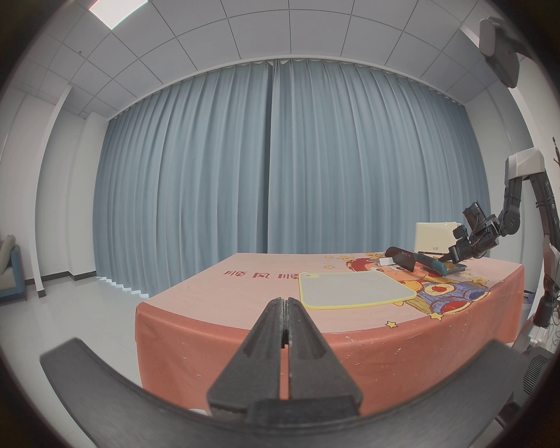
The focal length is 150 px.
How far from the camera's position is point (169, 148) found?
136.2 cm

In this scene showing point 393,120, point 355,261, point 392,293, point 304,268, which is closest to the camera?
point 392,293

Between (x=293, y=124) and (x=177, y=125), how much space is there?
1.319 metres

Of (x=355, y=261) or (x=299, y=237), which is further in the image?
(x=299, y=237)

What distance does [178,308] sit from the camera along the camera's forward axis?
0.734ft

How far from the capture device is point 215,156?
131.1 centimetres

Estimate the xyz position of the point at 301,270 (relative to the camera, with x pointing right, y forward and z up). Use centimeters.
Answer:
(7.3, 49.0, -15.7)

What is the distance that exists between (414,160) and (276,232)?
1.532 meters

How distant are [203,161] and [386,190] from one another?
170.5 cm

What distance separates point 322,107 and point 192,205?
1.578m

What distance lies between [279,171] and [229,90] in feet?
3.875

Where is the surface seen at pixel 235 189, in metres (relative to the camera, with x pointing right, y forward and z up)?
(-0.379, 1.266, 0.285)

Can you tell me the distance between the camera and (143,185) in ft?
4.439

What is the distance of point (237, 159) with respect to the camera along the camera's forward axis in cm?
127.1

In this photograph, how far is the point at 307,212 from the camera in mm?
1250

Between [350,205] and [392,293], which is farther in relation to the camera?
[350,205]

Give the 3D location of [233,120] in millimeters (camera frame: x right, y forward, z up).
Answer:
(-463, 1324, 1038)

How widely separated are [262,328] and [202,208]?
144.9 cm

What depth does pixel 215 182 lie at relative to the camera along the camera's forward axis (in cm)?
129.6

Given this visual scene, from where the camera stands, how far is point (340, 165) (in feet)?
3.970

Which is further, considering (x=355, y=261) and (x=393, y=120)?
(x=393, y=120)

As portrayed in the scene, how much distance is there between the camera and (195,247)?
4.211 ft

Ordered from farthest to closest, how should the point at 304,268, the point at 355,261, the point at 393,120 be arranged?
the point at 393,120 → the point at 355,261 → the point at 304,268
